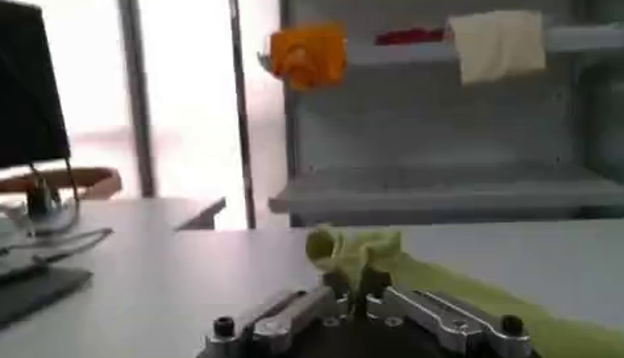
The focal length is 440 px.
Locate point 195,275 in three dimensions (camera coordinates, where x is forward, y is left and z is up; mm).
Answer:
(471, 124, -103)

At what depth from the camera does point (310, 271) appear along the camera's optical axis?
46.4 cm

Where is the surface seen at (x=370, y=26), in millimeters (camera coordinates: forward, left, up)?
(1393, -191, 493)

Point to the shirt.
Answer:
(552, 336)

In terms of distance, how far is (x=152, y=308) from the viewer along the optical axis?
399 mm

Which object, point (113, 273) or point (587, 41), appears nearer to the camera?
point (113, 273)

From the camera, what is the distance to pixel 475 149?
1.375 meters

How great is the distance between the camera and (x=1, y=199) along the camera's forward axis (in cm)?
165.5

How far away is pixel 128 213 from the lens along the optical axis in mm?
780

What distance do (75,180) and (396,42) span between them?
1433 millimetres

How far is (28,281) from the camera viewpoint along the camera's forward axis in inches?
17.75

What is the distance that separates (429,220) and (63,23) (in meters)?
1.668

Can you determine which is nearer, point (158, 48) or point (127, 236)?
point (127, 236)

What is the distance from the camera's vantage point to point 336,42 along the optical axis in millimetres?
1035

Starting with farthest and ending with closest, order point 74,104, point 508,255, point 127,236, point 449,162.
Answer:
point 74,104, point 449,162, point 127,236, point 508,255

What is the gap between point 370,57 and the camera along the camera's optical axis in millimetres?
1048

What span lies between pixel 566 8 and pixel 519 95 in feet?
0.987

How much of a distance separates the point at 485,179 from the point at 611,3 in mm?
562
